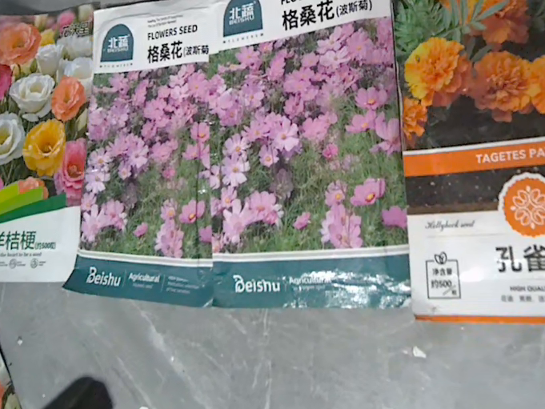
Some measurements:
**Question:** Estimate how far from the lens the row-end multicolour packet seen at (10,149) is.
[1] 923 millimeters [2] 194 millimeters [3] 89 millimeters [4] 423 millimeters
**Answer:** 4

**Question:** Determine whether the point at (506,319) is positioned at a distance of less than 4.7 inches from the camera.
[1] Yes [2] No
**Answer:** 2

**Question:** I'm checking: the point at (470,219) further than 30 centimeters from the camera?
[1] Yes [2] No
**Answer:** 2

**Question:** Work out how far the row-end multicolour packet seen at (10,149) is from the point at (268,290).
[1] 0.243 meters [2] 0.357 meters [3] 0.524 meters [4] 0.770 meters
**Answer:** 1

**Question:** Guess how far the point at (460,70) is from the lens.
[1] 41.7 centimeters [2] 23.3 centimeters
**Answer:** 2

